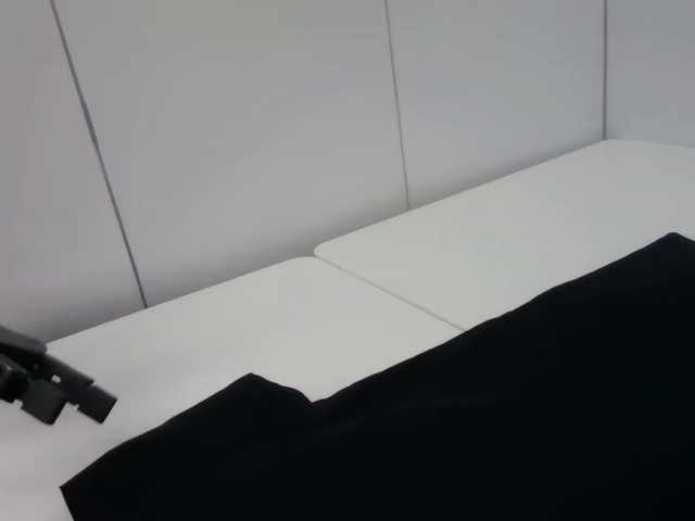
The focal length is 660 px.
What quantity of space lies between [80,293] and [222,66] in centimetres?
30.7

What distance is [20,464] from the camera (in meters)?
0.51

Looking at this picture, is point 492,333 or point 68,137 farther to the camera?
point 68,137

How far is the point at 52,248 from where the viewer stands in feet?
2.40

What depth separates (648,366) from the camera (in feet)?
1.65

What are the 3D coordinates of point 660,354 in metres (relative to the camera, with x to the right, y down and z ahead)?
(0.238, 0.072, 0.516)

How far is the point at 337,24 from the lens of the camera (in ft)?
2.66

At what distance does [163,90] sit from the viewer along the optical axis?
2.421 ft

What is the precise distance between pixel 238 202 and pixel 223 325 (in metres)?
0.20

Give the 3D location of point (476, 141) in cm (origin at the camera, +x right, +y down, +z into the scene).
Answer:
(18.0, -17.8, 97.1)

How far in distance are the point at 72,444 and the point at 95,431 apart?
0.02 metres

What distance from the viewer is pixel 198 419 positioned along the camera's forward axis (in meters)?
0.52

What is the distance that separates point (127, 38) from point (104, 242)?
0.740 ft

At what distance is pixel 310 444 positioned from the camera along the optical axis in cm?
47.3

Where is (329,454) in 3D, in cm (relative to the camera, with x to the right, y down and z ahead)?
(-1.7, 13.4, 46.0)

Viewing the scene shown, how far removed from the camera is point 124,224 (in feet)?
2.50

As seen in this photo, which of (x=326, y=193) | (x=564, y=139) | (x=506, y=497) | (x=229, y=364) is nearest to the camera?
(x=506, y=497)

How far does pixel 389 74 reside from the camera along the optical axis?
868mm

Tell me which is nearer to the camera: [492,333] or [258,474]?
[258,474]

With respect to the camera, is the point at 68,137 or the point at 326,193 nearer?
the point at 68,137

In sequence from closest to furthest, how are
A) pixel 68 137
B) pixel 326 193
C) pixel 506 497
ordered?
pixel 506 497 → pixel 68 137 → pixel 326 193

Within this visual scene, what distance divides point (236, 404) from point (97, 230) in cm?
32.6

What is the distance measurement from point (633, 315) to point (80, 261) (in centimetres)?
58.0
